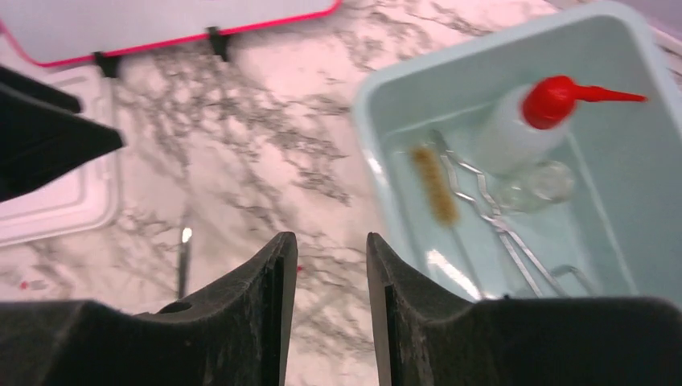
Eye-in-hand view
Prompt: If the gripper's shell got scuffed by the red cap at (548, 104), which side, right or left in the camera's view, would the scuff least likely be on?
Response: Left

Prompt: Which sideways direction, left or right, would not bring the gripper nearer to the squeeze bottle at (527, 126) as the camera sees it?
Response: Left

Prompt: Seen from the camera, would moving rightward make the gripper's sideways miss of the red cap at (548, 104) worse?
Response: No

